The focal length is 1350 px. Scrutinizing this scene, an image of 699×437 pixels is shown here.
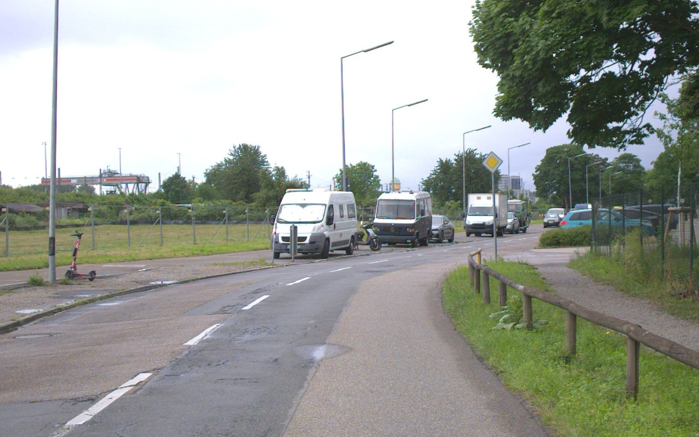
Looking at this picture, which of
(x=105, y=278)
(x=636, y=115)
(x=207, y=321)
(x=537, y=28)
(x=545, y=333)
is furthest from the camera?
(x=105, y=278)

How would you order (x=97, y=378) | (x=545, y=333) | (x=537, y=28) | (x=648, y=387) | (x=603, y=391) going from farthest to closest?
(x=537, y=28), (x=545, y=333), (x=97, y=378), (x=648, y=387), (x=603, y=391)

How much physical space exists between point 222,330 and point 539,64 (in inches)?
331

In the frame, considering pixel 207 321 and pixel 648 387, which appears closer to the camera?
pixel 648 387

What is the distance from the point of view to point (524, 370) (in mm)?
12230

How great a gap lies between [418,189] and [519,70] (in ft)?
142

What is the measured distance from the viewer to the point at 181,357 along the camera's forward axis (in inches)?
560

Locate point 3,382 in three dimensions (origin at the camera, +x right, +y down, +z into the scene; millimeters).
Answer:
(-3336, 1570, 13019)

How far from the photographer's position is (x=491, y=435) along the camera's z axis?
8948 mm

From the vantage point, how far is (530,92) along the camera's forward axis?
82.5 feet

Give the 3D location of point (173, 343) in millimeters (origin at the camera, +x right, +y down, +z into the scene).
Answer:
(-2096, 1484, 16100)

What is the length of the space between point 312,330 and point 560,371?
20.0 feet

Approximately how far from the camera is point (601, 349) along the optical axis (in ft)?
43.9

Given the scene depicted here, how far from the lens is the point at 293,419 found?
958 cm

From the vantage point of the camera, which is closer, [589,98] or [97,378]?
[97,378]

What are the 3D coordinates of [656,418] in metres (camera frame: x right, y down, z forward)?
(1.92, 1.24, 8.46)

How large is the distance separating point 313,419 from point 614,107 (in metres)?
18.7

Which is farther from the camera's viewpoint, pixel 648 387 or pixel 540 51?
pixel 540 51

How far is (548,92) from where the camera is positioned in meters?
24.8

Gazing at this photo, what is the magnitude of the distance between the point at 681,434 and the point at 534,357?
518 cm

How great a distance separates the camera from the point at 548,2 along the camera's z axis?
24.1 metres

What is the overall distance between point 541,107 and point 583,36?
3.84 meters

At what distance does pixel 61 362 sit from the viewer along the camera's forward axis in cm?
1459
